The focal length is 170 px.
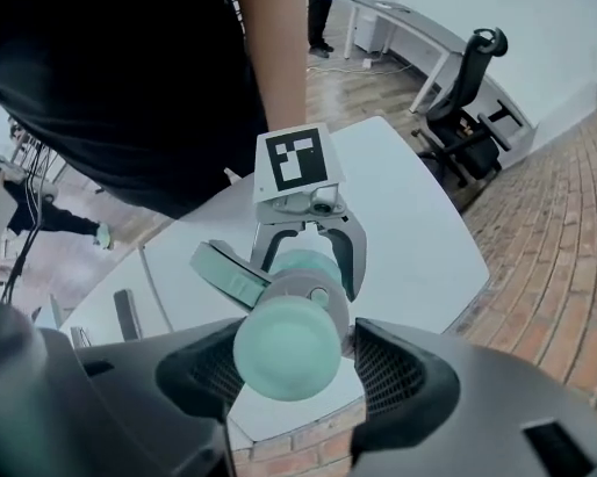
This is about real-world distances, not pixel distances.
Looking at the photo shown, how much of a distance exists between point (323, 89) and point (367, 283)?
6.454 ft

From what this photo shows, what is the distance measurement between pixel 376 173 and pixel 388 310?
337 millimetres

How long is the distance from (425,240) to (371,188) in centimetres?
19.0

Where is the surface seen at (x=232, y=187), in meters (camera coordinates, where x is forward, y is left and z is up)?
(0.414, 0.164, 0.127)

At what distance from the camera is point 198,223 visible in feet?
1.323

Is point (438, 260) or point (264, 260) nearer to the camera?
point (264, 260)

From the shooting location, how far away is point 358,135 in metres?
0.439

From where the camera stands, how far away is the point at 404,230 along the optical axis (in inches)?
15.03

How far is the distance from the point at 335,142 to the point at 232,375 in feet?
1.676

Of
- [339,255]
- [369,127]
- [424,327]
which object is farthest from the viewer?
[369,127]

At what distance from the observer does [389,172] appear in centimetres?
41.3

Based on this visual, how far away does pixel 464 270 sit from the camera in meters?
0.351

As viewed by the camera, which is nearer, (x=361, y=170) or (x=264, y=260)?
(x=264, y=260)

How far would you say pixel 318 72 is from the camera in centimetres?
153.1

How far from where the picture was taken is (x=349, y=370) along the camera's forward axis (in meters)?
0.327

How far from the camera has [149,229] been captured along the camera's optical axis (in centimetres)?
124.3

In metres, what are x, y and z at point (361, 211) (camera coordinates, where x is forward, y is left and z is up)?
(0.396, -0.149, 0.063)

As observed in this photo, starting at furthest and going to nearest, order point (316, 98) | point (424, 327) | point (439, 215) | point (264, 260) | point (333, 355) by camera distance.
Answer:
point (316, 98)
point (439, 215)
point (424, 327)
point (264, 260)
point (333, 355)

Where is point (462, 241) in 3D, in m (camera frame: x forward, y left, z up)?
(0.366, -0.444, -0.011)

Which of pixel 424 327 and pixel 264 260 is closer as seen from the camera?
pixel 264 260

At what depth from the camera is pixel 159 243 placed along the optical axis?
0.400 meters

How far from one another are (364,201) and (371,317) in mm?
269

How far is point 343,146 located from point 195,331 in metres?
0.496
